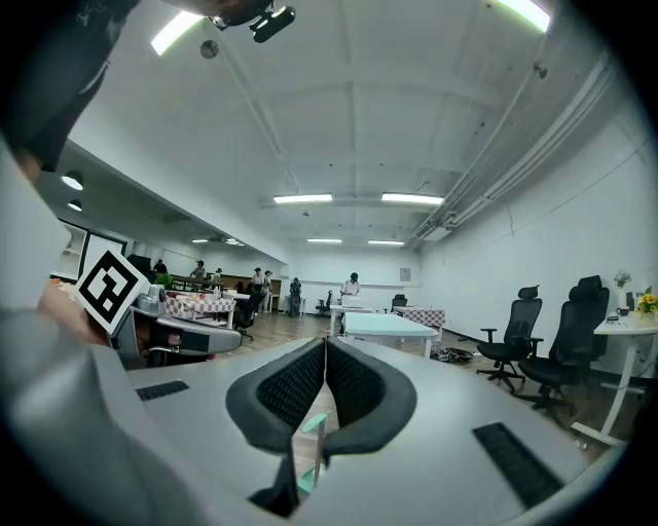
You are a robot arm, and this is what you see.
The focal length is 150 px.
* **farther item, pixel (222, 174) vs pixel (253, 261):** Pixel (253, 261).
* **pixel (367, 188) camera depth:** 3.6 metres.
* **pixel (463, 181) or pixel (440, 251) nearer camera:** Pixel (463, 181).
* **lens-to-pixel (423, 166) distance:** 2.6 metres.
* **Distance (pixel (331, 204), pixel (253, 261)):** 3.9 metres.
* **camera-to-pixel (331, 204) distance:** 3.9 metres.
* **pixel (222, 174)–pixel (423, 166) distance:** 4.3 metres.
